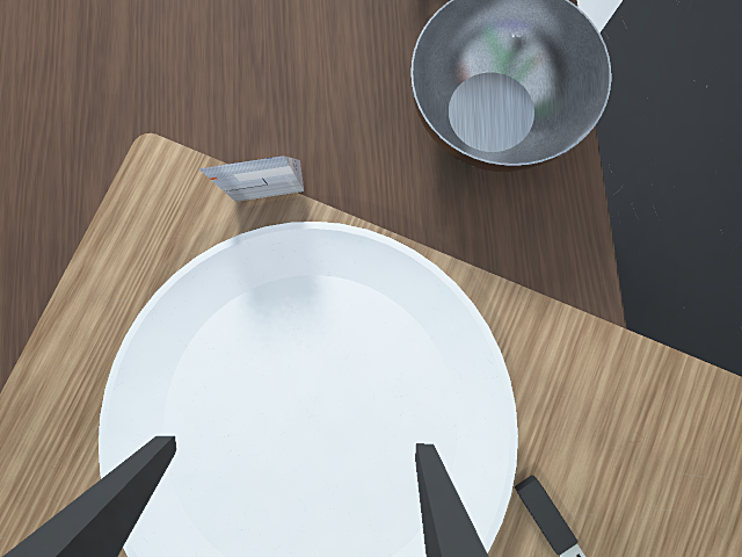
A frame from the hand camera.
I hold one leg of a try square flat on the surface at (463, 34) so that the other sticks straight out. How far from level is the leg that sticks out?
34°
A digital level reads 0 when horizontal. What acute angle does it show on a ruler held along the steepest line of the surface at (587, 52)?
75°
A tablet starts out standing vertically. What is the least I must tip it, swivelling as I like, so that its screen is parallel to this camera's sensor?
82°
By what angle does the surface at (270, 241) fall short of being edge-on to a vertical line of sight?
62°
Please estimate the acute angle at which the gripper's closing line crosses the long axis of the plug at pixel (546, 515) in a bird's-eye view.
56°
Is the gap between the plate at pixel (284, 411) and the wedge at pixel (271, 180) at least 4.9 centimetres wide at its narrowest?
no
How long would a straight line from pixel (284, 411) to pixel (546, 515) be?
16.0 centimetres
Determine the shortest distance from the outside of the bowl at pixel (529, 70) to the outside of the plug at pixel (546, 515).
17.4 centimetres
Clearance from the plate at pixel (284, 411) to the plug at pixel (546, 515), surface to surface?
1.2 centimetres
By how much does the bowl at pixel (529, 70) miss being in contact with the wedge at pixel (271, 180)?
7.7 centimetres
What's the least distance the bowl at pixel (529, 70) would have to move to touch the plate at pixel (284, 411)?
5.7 centimetres
